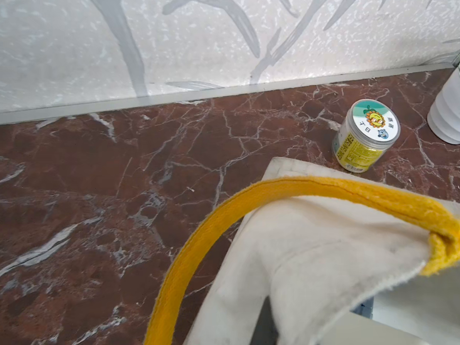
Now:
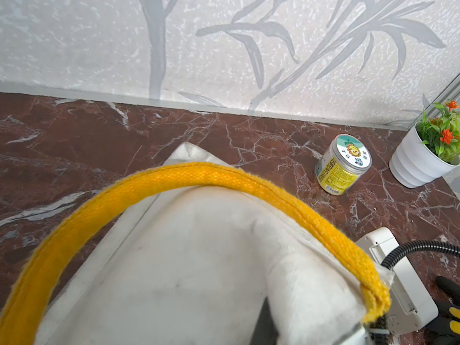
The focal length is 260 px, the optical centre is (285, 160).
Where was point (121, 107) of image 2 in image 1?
[105, 116]
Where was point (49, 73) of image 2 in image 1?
[24, 94]
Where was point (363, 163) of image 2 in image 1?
[389, 134]
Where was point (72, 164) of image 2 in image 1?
[61, 195]
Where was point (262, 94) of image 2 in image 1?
[261, 63]
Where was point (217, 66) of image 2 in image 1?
[200, 44]
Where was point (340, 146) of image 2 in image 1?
[358, 117]
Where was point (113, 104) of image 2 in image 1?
[97, 114]
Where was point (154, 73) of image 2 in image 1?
[132, 69]
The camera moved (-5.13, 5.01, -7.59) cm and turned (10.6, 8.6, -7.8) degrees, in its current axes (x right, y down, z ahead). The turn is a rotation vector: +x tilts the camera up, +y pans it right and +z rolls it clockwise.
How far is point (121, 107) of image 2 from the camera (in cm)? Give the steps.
Match in image 1: (105, 116)
Lens distortion: small
Without the rotation = (105, 116) rotated by (-10.6, -8.6, 7.8) degrees = (51, 133)
Parallax in x = 51 - 121 = -70 px
Pixels from centre = 51 - 285 = -234 px
Depth = (focal length * move right - pixels from centre * move ahead) / parallax = (260 * (-5.13) - (-234) * (-7.59)) / (-70) = (-1333.8 - 1776.06) / (-70) = -3109.86 / (-70) = 44.4 cm
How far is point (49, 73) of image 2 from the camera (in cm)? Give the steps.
Match in image 1: (24, 94)
Lens distortion: small, but non-square pixels can throw off triangulation
Estimated depth ≈ 41.1 cm
